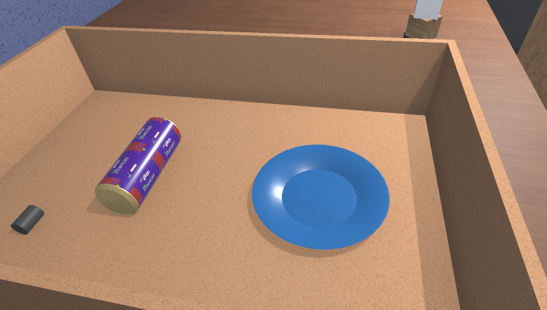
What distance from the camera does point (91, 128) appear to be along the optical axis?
54.4 cm

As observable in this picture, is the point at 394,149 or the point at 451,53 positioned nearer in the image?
the point at 451,53

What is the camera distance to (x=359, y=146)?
1.569 ft

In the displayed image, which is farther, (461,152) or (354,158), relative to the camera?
(354,158)

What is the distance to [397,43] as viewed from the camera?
455 millimetres

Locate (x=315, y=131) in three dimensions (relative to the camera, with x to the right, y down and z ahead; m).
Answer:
(0.062, -0.035, 0.507)

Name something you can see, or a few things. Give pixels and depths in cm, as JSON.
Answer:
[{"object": "can", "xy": [139, 166], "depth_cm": 40.4}, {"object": "cap", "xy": [28, 219], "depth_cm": 39.4}, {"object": "plate", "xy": [320, 197], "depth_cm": 41.0}, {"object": "cube", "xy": [422, 27], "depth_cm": 63.2}]

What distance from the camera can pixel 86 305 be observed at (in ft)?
0.755

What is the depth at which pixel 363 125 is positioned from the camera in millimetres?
511

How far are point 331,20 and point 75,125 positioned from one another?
0.594 meters

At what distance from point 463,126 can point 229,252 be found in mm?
280

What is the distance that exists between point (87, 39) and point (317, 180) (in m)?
0.442

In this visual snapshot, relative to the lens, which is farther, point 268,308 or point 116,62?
point 116,62

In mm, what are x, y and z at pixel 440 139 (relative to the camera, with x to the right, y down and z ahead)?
(211, -20, 426)

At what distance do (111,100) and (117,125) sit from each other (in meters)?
0.082

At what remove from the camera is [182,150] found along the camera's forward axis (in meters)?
0.493

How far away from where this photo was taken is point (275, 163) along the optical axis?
44.2cm

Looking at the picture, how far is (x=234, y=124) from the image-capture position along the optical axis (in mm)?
530
